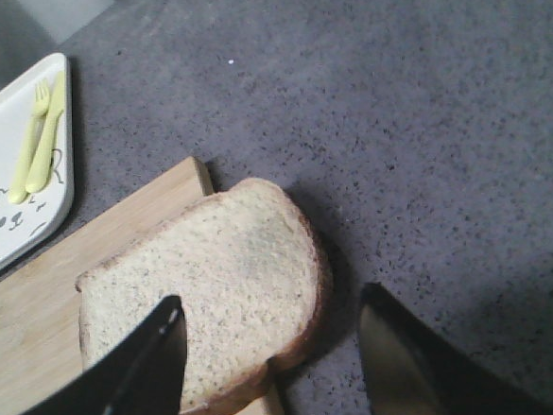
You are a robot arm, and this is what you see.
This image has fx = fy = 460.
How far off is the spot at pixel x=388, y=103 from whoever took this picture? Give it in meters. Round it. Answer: 0.28
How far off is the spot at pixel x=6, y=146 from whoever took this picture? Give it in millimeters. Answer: 481
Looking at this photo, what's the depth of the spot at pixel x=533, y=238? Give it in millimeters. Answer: 203
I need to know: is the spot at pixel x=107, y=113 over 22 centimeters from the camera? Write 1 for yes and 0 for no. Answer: 1
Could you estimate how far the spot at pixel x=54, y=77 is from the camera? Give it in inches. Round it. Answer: 20
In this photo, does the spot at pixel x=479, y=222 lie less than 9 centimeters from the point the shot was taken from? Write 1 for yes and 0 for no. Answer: 0
